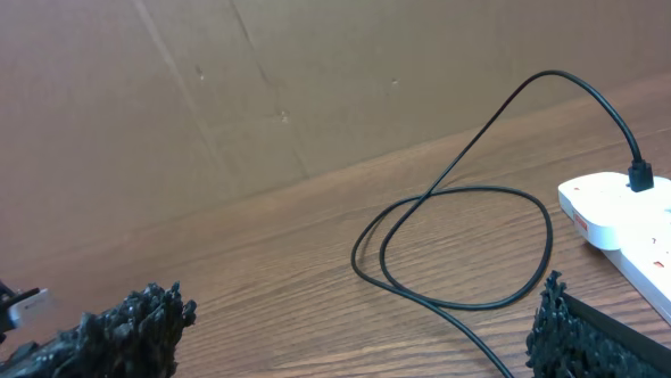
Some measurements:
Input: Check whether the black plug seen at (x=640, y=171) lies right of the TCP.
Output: yes
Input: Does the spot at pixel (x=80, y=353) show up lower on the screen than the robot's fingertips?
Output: yes
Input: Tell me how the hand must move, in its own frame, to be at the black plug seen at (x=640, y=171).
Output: 20.4 cm to the right, 4.0 cm down and 17.4 cm forward
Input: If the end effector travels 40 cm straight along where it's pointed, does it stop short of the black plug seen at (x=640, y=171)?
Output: no
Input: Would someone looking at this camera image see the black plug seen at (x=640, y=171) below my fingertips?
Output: no
